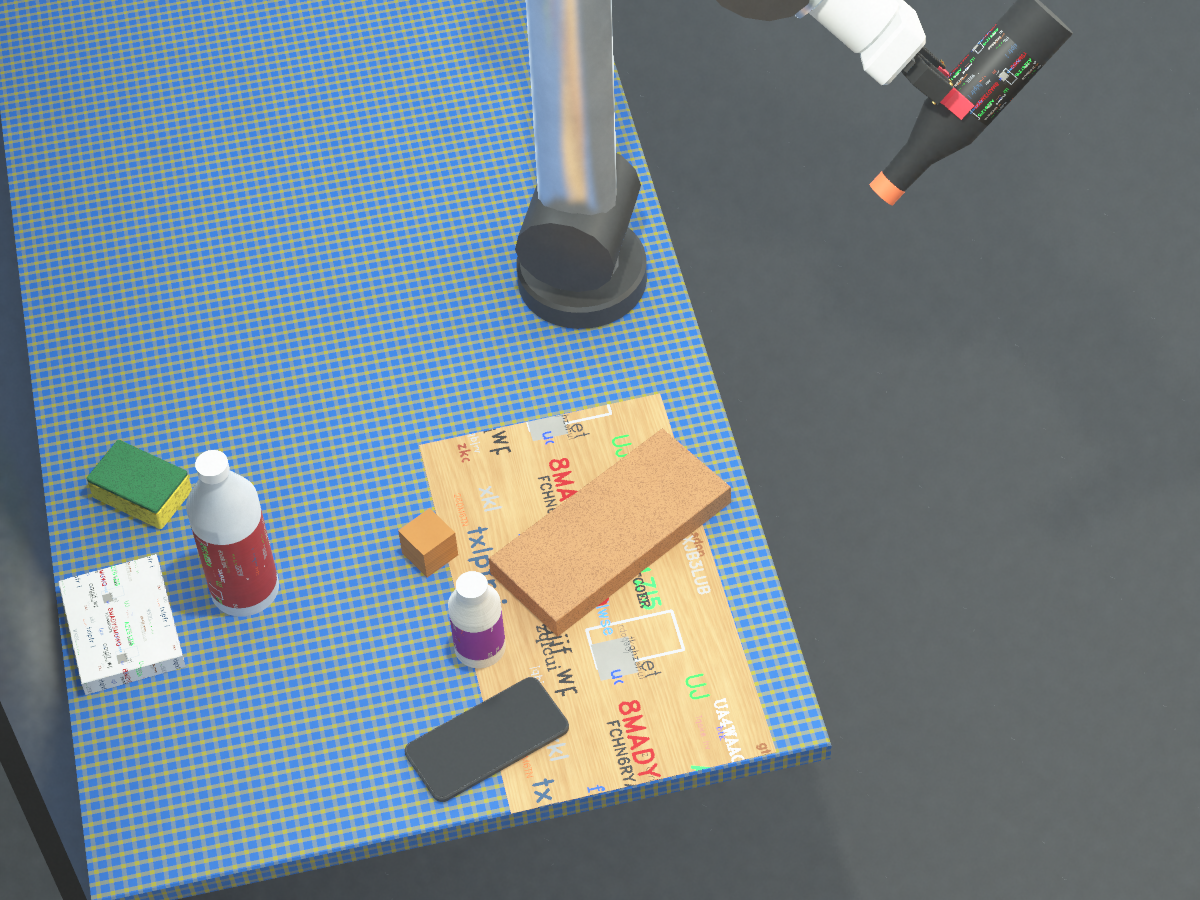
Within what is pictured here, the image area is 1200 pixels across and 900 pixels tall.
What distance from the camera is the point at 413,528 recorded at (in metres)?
2.543

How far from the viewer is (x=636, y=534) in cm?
254.4

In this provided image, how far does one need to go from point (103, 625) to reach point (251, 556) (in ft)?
0.564

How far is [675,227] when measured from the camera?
3.783 meters

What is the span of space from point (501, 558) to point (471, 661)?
112 millimetres

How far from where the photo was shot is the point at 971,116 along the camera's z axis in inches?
94.21

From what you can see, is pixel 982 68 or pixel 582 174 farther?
pixel 582 174

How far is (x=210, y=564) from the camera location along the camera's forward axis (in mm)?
2472

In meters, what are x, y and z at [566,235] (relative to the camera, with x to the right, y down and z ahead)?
(-0.034, -0.220, 2.631)

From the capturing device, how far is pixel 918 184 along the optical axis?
3816 mm

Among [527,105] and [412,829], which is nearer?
[412,829]

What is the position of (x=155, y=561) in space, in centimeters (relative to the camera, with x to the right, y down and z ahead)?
(-44.2, 11.1, 255.3)

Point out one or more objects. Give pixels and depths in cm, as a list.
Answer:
- sponge [139, 484]: 259.4 cm
- box [121, 624]: 251.1 cm

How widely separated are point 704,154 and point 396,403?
1298 mm

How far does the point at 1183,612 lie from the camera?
3359 mm

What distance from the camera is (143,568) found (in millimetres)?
2549

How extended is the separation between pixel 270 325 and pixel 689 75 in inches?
54.29

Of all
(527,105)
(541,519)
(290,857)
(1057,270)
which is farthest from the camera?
(1057,270)
